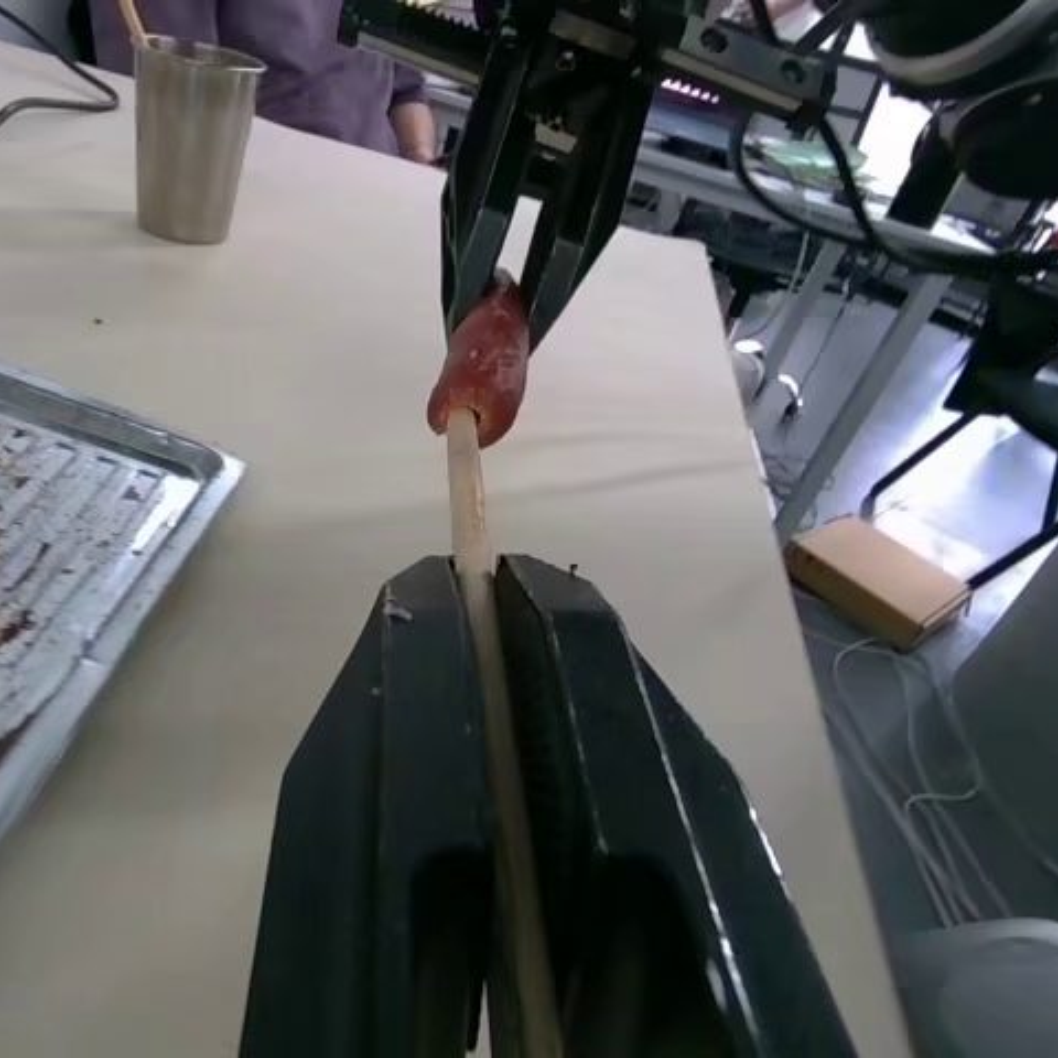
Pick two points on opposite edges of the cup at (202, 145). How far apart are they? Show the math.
True size ≈ 5.0 cm
Endpoints: (137, 132), (243, 153)
Apparent size = √((243 − 137)² + (153 − 132)²) = 108 px
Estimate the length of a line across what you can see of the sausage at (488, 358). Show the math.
True size ≈ 1.5 cm
Endpoints: (451, 345), (526, 372)
Apparent size = √((526 − 451)² + (372 − 345)²) = 80 px
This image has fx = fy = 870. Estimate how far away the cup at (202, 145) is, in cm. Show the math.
Depth = focal length × true size / apparent size = 870 × 5.0 / 108 = 40.3 cm
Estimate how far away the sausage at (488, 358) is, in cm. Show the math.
Depth = focal length × true size / apparent size = 870 × 1.5 / 80 = 16.3 cm
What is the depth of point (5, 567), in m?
0.211
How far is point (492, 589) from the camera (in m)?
0.095
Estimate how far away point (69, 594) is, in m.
0.208
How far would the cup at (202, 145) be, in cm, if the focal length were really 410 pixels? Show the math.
Depth = focal length × true size / apparent size = 410 × 5.0 / 108 = 19.0 cm
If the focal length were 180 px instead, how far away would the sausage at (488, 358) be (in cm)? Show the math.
Depth = focal length × true size / apparent size = 180 × 1.5 / 80 = 3.4 cm
